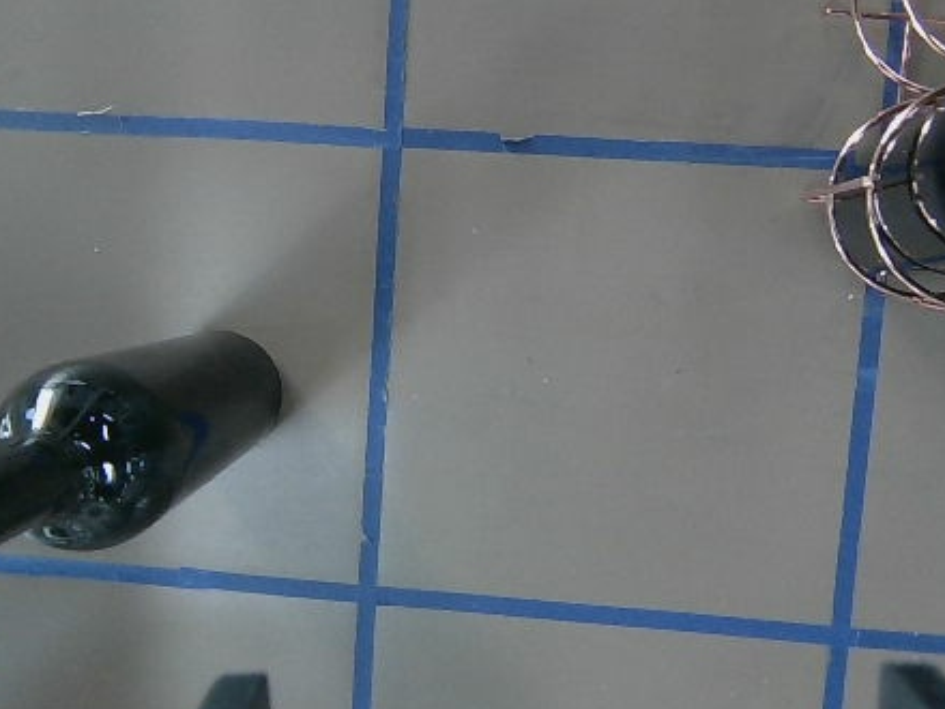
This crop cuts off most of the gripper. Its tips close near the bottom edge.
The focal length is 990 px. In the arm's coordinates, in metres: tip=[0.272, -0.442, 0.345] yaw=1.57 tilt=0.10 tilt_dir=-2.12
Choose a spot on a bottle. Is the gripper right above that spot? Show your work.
Bottle: at (99, 441)
Where the gripper would land: (582, 408)
Gap right in the picture ~ -0.169 m
Gap up in the picture ~ 0.012 m (measured in the arm's xy plane; from this camera angle, the point appears below the landing spot)
Picture right, in the arm's axes = (cos(yaw), sin(yaw)) = (cos(1.57), sin(1.57)) = (0.001, 1.000)
Picture up, in the arm's axes = (-sin(yaw), cos(yaw)) = (-1.000, 0.001)
Move = gap right * picture right + gap up * picture up = -0.169 * (0.001, 1.000) + 0.012 * (-1.000, 0.001) = (-0.012, -0.169) m
New position = tip + move = (0.272, -0.442) + (-0.012, -0.169) = (0.260, -0.611) m
Distance to move = sqrt((-0.012)**2 + (-0.169)**2) = 0.169 m
Lined up (within 0.02 m)? 0.169 >= 0.02, so no
